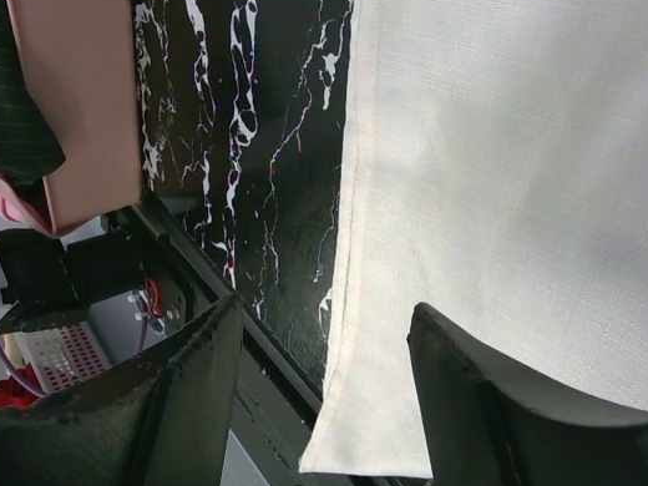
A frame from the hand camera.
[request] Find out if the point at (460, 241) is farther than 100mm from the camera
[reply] yes
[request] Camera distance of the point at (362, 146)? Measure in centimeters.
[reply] 22.5cm
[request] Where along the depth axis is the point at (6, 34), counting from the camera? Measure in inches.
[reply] 12.3in
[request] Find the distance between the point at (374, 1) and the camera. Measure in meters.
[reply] 0.195m
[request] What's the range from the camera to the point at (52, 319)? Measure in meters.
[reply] 0.427m
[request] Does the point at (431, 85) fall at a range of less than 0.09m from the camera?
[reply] no
